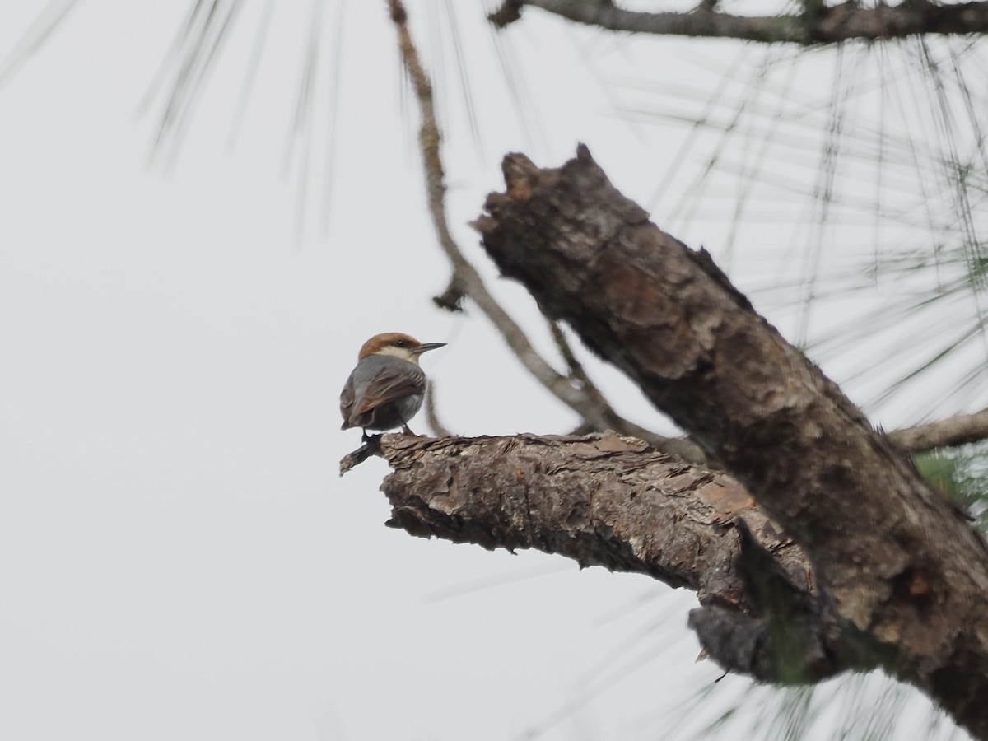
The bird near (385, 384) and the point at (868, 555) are 29 inches apart.
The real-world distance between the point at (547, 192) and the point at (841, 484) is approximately 6 inches.
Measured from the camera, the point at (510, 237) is 23 inches away.
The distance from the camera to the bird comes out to 51 inches.
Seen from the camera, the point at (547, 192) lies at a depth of 23 inches.
